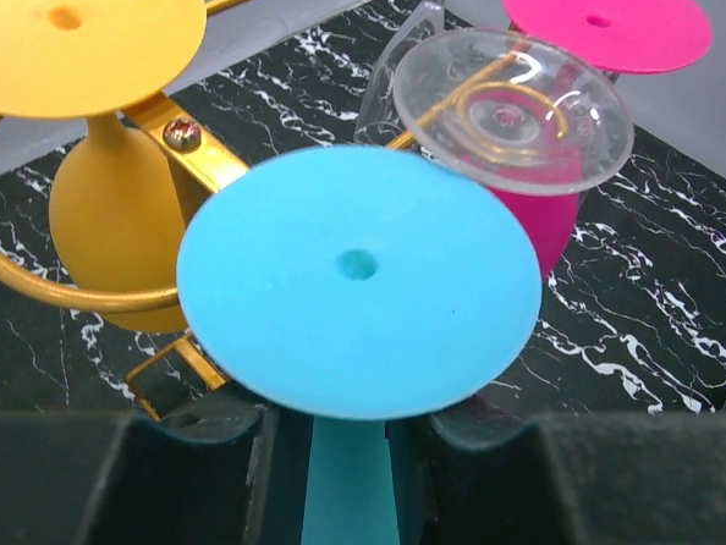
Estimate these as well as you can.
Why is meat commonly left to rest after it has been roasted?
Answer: Resting allows the juices to settle, so that less liquid is lost when the meat is carved.
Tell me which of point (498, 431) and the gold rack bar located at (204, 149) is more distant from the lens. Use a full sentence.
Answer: Between point (498, 431) and the gold rack bar located at (204, 149), the object deeper in the scene is the gold rack bar located at (204, 149).
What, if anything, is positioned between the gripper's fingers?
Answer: The stem of a blue glass
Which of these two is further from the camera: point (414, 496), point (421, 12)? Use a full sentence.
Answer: Comparing point (414, 496) with point (421, 12), the object at greater depth is point (421, 12).
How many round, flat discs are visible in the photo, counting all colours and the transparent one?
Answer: Four
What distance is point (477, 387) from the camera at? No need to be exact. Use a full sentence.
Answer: Point (477, 387) sits 0.08 m from the camera.
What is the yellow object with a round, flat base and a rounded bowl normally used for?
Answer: Holding a drink
